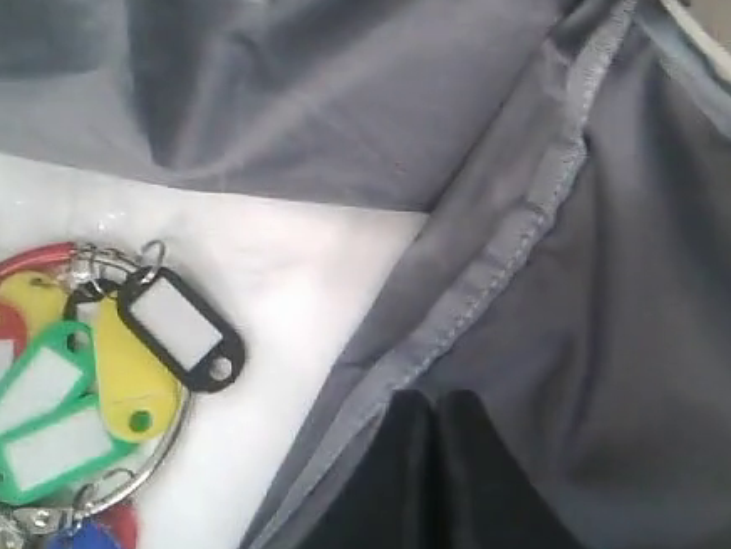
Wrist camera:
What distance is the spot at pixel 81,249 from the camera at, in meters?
0.266 m

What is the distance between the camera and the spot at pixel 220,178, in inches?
10.2 in

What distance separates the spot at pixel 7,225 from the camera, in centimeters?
27.2 cm

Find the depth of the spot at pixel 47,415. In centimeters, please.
25.0 cm

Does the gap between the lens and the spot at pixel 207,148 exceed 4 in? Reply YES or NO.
YES

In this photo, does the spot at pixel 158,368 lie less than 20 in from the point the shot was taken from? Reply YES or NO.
YES

